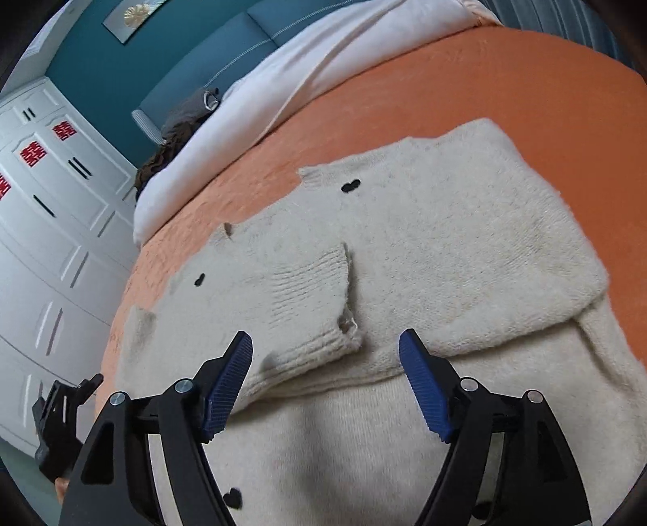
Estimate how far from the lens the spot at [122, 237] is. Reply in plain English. Estimated at 49.2 inches.
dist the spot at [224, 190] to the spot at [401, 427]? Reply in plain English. It's about 21.7 inches.
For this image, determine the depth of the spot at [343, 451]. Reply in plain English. It's 4.3 inches away.
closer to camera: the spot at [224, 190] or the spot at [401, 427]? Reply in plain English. The spot at [401, 427] is closest.
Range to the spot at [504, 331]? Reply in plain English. 3.7 inches or so.
